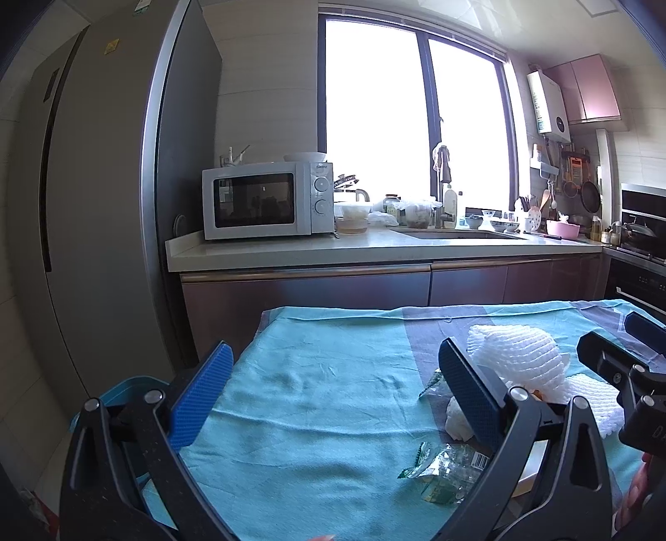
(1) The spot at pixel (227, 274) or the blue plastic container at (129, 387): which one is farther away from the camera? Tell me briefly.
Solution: The spot at pixel (227, 274) lies farther out.
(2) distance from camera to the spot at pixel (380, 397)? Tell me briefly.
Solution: Roughly 249 mm from the viewpoint.
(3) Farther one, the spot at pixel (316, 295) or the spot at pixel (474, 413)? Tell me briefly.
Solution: The spot at pixel (316, 295) is further away.
